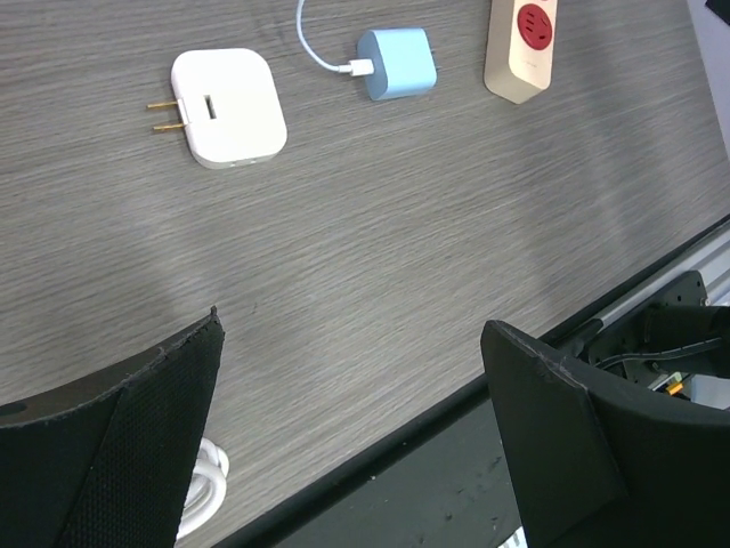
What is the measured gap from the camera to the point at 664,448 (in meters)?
0.062

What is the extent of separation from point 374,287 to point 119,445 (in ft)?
0.765

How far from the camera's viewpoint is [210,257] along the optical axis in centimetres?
26.2

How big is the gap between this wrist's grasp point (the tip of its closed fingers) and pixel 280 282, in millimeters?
141

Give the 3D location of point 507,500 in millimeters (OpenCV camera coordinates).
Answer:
(110, 175, 348)

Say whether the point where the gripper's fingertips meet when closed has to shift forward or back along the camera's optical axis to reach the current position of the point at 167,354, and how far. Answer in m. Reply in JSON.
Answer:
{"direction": "back", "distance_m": 0.039}

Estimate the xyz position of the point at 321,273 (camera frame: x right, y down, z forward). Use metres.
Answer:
(-0.029, -0.002, 0.292)

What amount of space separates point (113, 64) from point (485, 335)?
9.66 inches

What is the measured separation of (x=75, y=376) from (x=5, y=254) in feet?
0.227

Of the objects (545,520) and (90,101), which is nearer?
(545,520)

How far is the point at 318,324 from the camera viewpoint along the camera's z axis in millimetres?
289

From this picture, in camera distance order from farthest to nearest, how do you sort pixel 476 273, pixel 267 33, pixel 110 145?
pixel 476 273, pixel 267 33, pixel 110 145

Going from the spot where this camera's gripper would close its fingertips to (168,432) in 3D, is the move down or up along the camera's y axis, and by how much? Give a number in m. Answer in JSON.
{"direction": "down", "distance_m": 0.019}

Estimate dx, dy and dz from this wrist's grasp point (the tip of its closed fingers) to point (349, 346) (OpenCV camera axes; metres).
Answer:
(-0.008, 0.028, 0.149)

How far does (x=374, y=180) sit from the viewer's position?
0.314 m

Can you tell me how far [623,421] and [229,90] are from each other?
0.256m

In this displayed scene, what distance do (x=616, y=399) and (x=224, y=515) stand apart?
0.245 meters

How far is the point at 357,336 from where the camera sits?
301mm

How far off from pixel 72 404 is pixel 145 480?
0.025 meters

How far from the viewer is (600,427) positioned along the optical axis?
0.257 feet

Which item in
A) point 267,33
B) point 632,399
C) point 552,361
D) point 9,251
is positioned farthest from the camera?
point 267,33

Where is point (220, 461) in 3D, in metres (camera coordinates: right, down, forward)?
(-0.082, 0.105, 0.251)

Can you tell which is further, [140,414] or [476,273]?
[476,273]

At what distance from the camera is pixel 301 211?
0.289m

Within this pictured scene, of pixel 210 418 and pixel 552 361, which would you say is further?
pixel 210 418

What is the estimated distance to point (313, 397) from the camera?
0.933 ft

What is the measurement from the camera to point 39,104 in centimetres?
22.8
